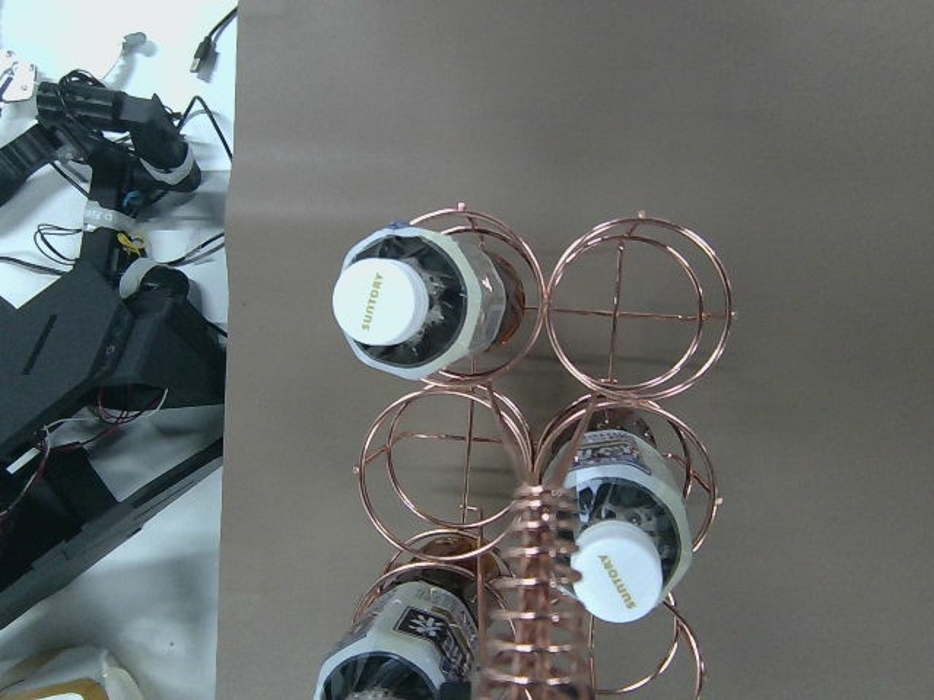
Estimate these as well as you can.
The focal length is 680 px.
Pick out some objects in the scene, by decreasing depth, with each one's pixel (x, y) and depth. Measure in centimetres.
copper wire bottle rack: [704, 508]; 47.7 cm
bottle with white cap: [410, 302]; 25.4 cm
bottle with white cap: [634, 541]; 24.5 cm

